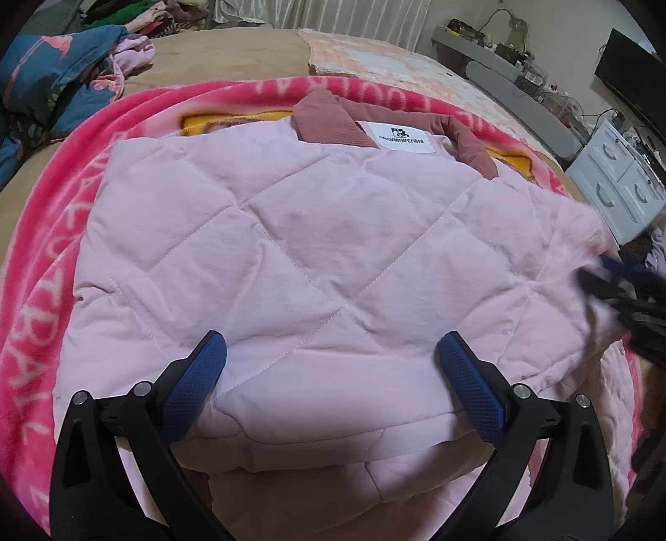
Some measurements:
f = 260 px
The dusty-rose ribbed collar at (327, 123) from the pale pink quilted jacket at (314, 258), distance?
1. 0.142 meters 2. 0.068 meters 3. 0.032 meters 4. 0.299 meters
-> 1
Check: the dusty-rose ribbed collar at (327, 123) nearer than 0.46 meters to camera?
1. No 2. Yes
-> 2
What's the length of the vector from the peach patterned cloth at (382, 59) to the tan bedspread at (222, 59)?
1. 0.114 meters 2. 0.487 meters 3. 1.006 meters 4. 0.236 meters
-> 2
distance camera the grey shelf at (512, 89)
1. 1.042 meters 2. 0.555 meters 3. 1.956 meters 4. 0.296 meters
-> 1
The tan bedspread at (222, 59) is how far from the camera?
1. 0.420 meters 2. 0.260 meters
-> 1
